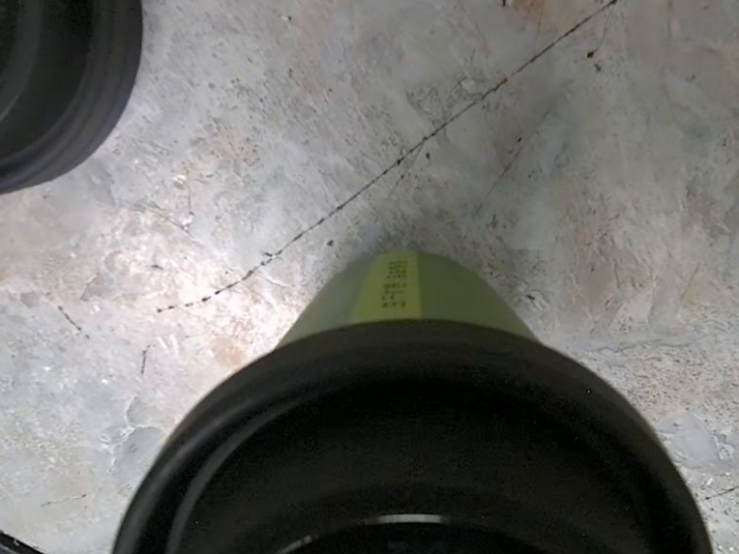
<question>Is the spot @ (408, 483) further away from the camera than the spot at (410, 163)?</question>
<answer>no</answer>
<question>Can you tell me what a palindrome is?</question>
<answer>A palindrome is a word or phrase that reads the same forwards and backwards, such as 'level'.</answer>
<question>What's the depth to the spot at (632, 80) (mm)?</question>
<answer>around 173 millimetres</answer>
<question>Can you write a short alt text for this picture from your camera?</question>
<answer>A close view of dark, rounded objects and a green one with a yellow strip on a mottled grey surface.</answer>
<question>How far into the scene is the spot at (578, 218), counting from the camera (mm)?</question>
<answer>around 183 millimetres</answer>
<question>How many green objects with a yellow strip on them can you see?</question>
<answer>Just one</answer>
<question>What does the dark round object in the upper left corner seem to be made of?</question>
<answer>It looks like it is made of black plastic or rubber.</answer>
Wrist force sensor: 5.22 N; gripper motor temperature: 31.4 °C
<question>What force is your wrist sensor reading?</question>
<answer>My wrist sensor is reading 5.22 N.</answer>
